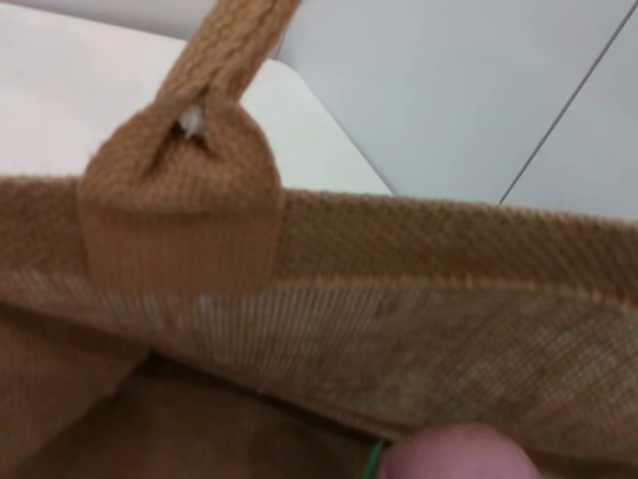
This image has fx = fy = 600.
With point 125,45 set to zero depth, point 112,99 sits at -9.5 cm.
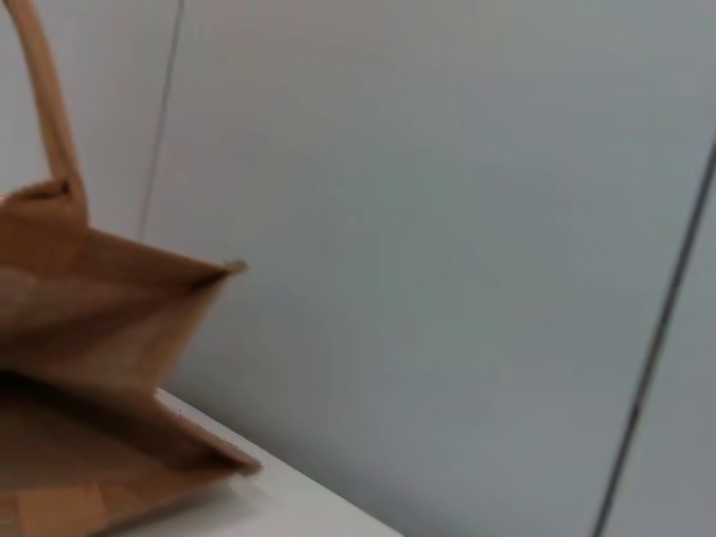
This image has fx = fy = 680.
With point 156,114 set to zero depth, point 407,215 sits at -14.2 cm.
